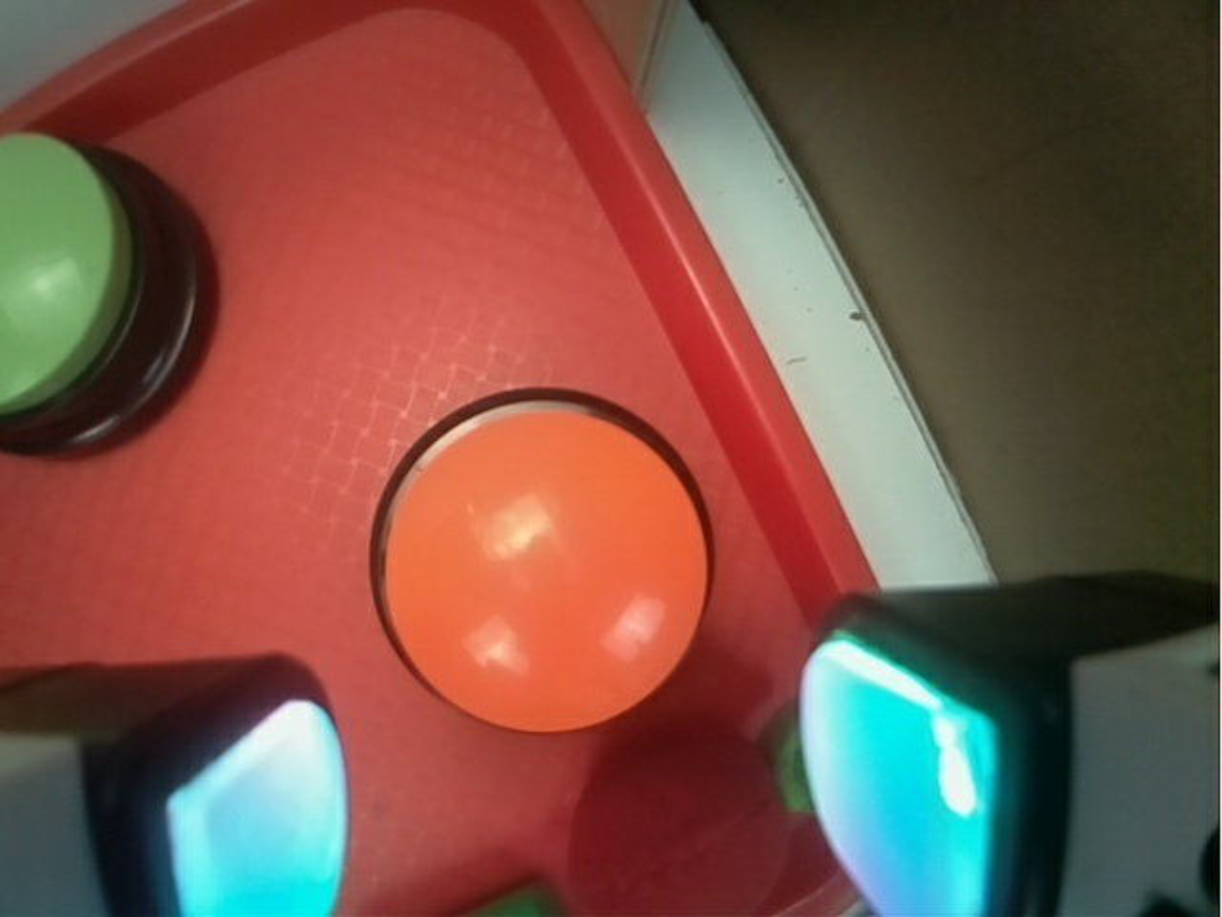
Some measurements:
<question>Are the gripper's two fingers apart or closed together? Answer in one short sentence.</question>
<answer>The gripper's fingers are apart.</answer>
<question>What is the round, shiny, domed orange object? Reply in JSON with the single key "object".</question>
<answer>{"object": "push button"}</answer>
<question>The orange button near x=543, y=570 — how wide is it in reality? Round it.</question>
<answer>8 centimeters</answer>
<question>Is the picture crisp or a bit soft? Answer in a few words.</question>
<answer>A bit soft and hazy.</answer>
